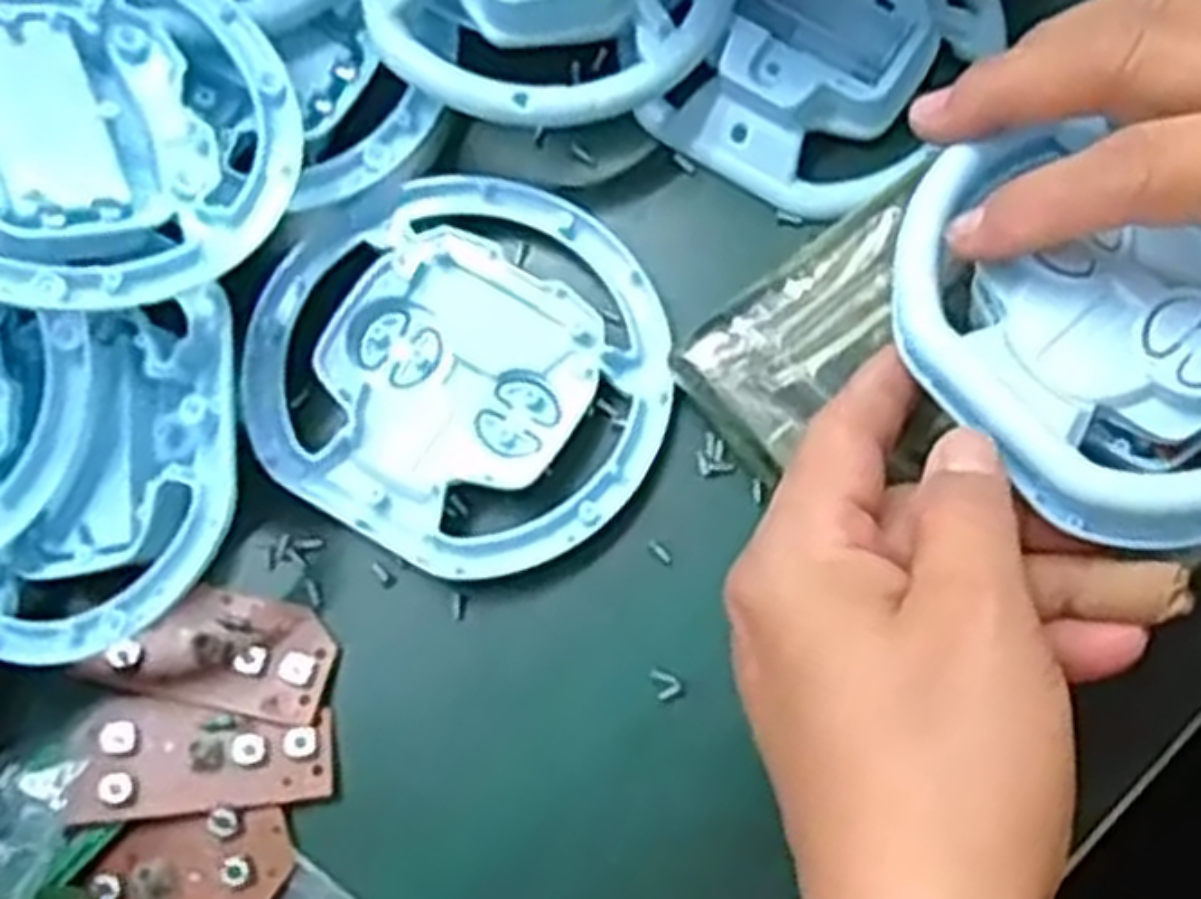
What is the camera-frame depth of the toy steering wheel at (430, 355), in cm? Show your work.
Edges: (240, 380), (674, 380)
True size across the line of sight ≈ 11.1 cm
Apparent size = 674 - 240 = 434 px
Focal length ≈ 1370 px
Depth = focal length × true size / apparent size = 1370 × 11.1 / 434 = 35.0 cm
